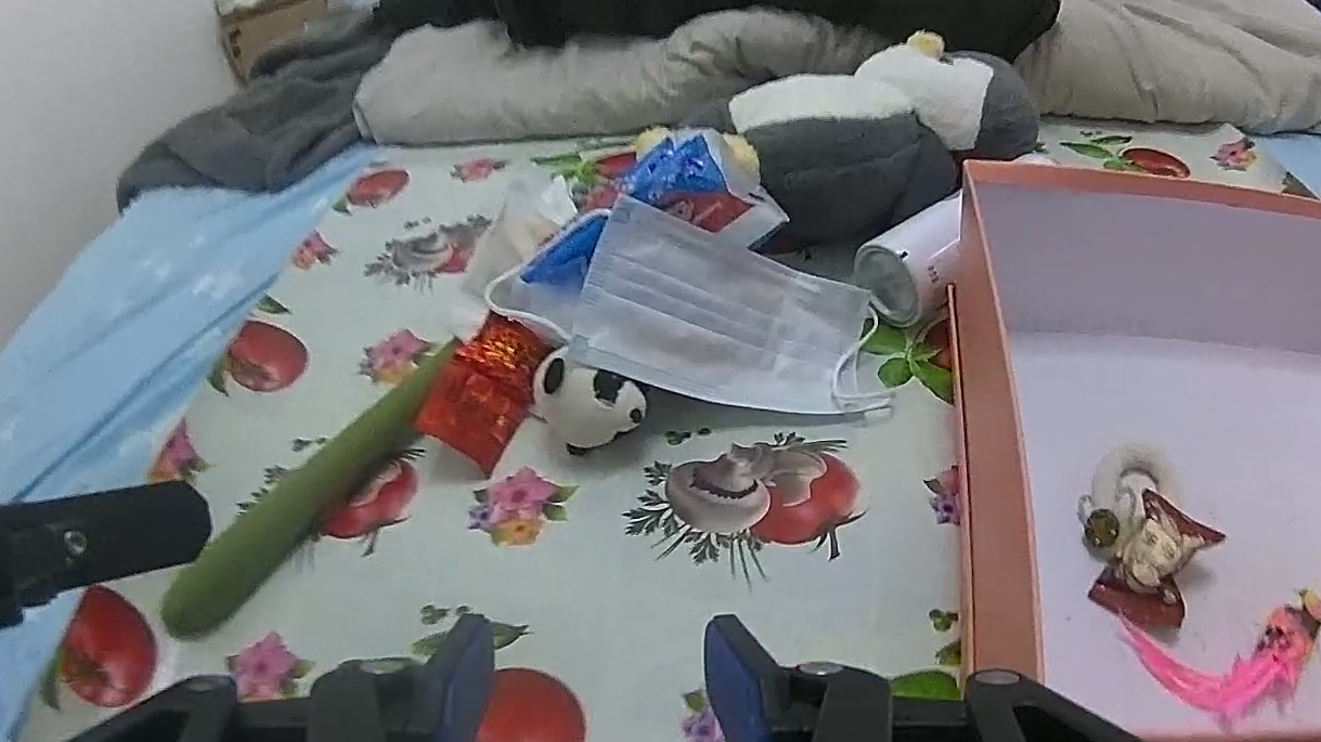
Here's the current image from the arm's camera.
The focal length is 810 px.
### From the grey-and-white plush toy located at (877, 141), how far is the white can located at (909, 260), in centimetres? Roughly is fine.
They're about 9 centimetres apart.

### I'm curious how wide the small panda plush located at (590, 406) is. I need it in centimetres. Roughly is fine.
Maybe 6 centimetres.

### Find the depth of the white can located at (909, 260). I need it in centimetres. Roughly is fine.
The camera is 46 centimetres from the white can located at (909, 260).

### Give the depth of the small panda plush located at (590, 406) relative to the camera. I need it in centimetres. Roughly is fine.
Estimated at 44 centimetres.

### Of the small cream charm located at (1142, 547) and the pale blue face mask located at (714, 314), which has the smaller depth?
The small cream charm is the nearer one.

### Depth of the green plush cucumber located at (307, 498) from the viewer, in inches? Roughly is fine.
About 18 inches.

